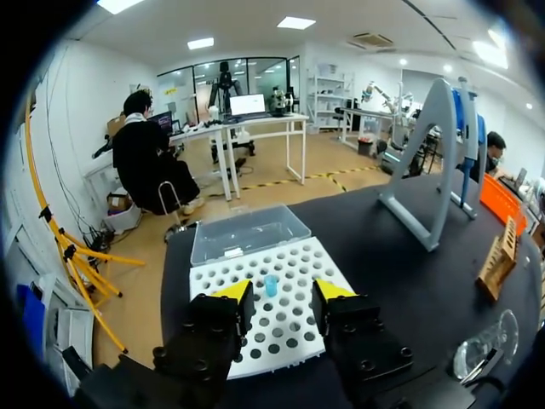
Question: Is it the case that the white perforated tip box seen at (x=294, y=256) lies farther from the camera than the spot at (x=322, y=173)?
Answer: no

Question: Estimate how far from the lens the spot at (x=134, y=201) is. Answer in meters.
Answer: About 0.968 m from the camera.

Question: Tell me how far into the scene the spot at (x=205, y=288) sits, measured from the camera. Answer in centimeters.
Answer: I'd say 13.6 cm.

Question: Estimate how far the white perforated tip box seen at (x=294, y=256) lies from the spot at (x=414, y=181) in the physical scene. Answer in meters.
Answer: Approximately 0.494 m.

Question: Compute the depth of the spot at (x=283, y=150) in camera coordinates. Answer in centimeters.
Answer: 295.5 cm from the camera.

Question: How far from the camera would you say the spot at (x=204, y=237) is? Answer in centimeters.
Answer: The depth is 23.3 cm.

